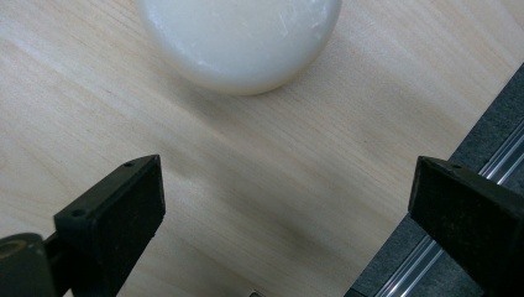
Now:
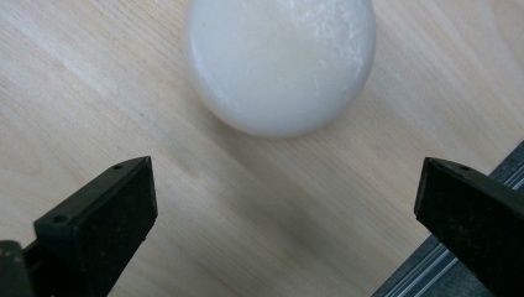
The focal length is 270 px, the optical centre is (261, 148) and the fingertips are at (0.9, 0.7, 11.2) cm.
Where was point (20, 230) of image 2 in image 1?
out of view
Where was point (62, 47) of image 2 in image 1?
[12, 26]
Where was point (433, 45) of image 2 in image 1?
out of view
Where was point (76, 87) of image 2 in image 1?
[33, 68]
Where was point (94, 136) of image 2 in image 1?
[60, 120]
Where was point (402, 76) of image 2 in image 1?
[377, 21]
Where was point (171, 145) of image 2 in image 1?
[144, 121]
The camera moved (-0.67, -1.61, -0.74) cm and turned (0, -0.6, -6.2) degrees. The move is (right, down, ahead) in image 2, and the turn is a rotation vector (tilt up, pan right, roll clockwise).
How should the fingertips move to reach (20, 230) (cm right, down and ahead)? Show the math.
Match in image 1: out of view, so can't triangulate
Depth by eye ~ 13.3 cm
Right of the camera = (x - centre x) * depth / focal length = (20 - 261) * 13.3 / 270 = -11.9 cm
Down from the camera = (y - centre y) * depth / focal length = (230 - 148) * 13.3 / 270 = 4.0 cm
Offset = (right, down, depth) - fingertips = (-11.9, 4.0, 13.3) - (0.9, 0.7, 11.2) = (-12.8, 3.3, 2.1) cm
Between the fingers? no
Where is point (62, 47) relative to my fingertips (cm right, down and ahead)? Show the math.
Match in image 1: (12, 26)
Lens distortion: small
Corrected for the turn = (12, 26) rotated by (0, 0.6, 6.2) degrees = (32, 1)
Disparity in y = 1 - 47 = -46 px
Pixels from centre = 1 - 148 = -147 px
Depth = (focal length * move down - pixels from centre * move ahead) / disparity = (270 * (-1.61) - (-147) * (-0.74)) / (-46) = (-434.7 - 108.78) / (-46) = -543.48 / (-46) = 11.8 cm
Right of the camera = (x - centre x) * depth / focal length = (62 - 261) * 11.8 / 270 = -8.7 cm
Down from the camera = (y - centre y) * depth / focal length = (47 - 148) * 11.8 / 270 = -4.4 cm
Offset = (right, down, depth) - fingertips = (-8.7, -4.4, 11.8) - (0.9, 0.7, 11.2) = (-9.6, -5.1, 0.6) cm
Between the fingers? no
